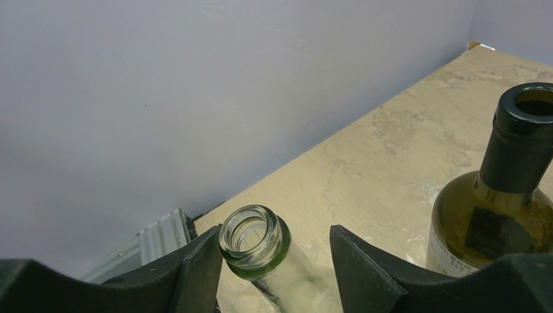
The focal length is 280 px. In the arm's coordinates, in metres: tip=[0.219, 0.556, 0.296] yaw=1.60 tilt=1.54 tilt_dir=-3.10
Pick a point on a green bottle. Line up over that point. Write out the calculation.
Green bottle: pixel (516, 169)
Where the gripper would land: (277, 229)
Gap right in the image ≈ 0.126 m
Gap up in the image ≈ 0.019 m
Image right, in the arm's axes = (cos(yaw), sin(yaw)) = (cos(1.60), sin(1.60)) = (-0.029, 1.000)
Image up, in the arm's axes = (-sin(yaw), cos(yaw)) = (-1.000, -0.029)
Move = gap right × image right + gap up × image up = 0.126 × (-0.029, 1.000) + 0.019 × (-1.000, -0.029) = (-0.023, 0.125) m
Target = tip + move = (0.219, 0.556) + (-0.023, 0.125) = (0.196, 0.681) m
Length of the move = √((-0.023)² + 0.125²) = 0.127 m
Lined up to begin with (within 0.02 m)? 0.127 ≥ 0.02, so no
